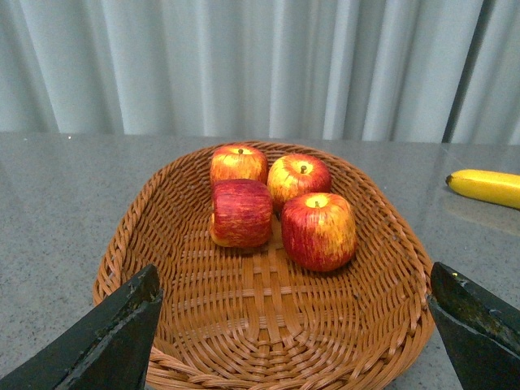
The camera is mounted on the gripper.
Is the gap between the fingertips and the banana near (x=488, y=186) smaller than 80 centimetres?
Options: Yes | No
Yes
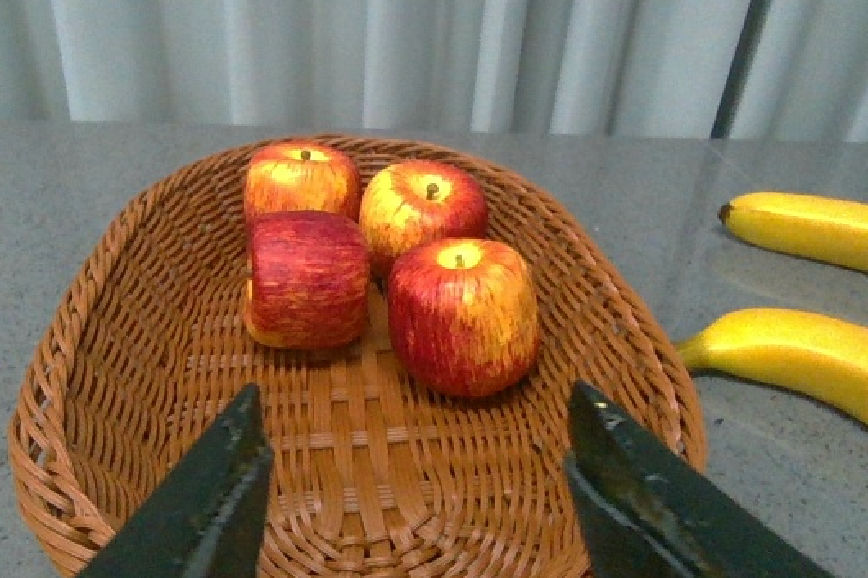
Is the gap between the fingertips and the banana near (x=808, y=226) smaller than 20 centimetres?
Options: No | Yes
No
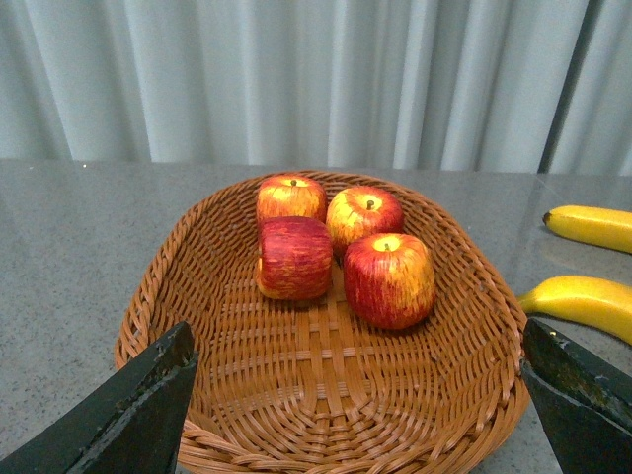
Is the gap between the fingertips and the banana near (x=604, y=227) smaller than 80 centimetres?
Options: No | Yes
Yes
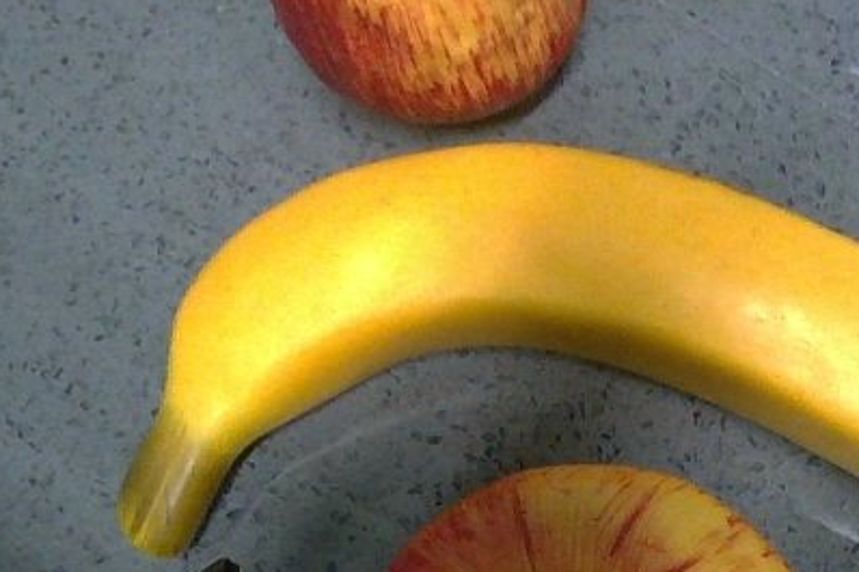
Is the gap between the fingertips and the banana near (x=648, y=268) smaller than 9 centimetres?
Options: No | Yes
Yes
